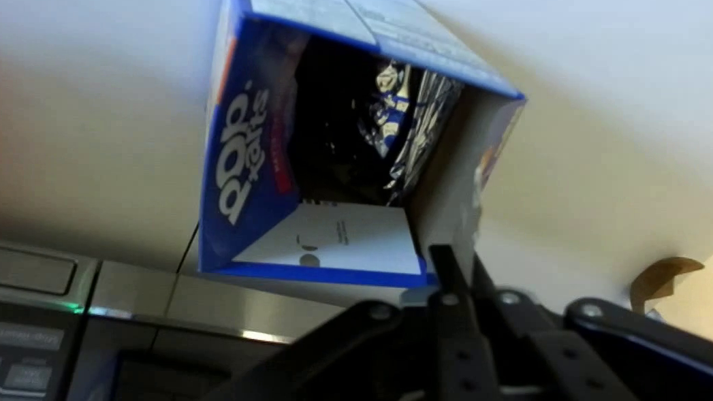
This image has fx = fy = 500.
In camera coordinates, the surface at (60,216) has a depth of 302 mm.
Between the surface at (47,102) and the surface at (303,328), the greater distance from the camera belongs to the surface at (303,328).
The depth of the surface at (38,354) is 247 mm.
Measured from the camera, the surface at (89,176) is 291 mm away.
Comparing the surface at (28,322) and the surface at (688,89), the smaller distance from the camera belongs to the surface at (28,322).
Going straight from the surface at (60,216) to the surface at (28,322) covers 71 mm.
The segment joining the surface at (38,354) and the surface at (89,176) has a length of 100 mm.
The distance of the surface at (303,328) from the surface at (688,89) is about 313 mm.
